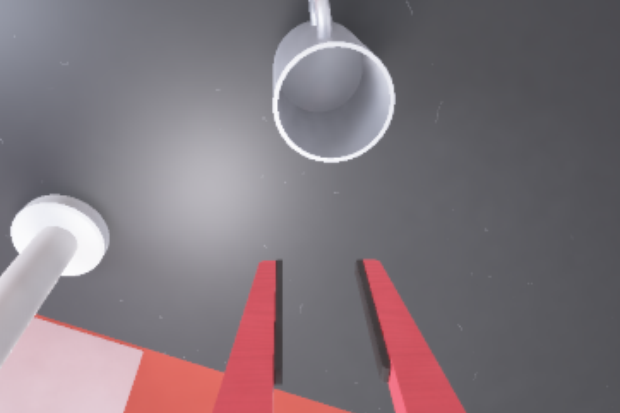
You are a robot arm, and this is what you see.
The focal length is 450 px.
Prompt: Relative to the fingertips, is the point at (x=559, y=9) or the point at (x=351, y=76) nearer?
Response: point at (x=351, y=76)

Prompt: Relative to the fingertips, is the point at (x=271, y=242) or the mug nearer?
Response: mug

